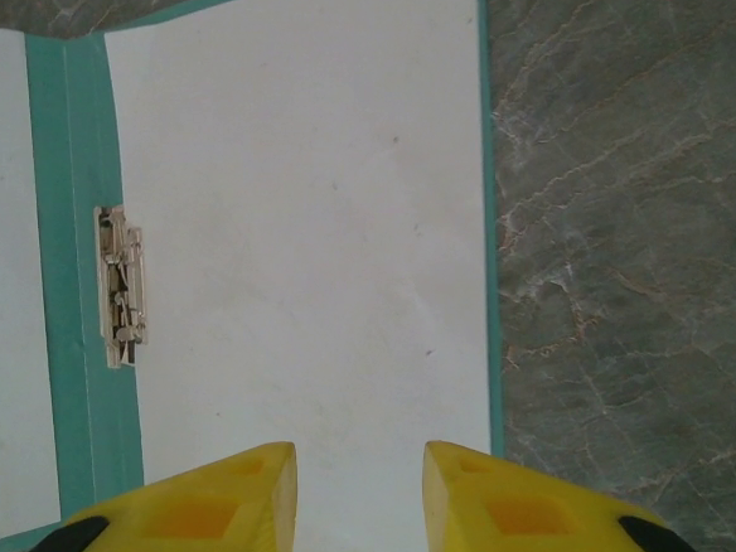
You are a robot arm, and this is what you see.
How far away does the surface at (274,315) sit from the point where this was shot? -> Measured from the camera, the surface at (274,315) is 26 cm away.
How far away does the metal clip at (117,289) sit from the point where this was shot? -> Measured from the camera, the metal clip at (117,289) is 30 cm away.
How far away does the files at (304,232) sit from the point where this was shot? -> Measured from the camera, the files at (304,232) is 25 cm away.
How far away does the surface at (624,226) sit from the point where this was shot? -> Measured from the camera, the surface at (624,226) is 19 cm away.
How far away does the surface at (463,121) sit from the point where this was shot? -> Measured from the camera, the surface at (463,121) is 21 cm away.
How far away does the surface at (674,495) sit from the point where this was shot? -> Measured from the camera, the surface at (674,495) is 19 cm away.
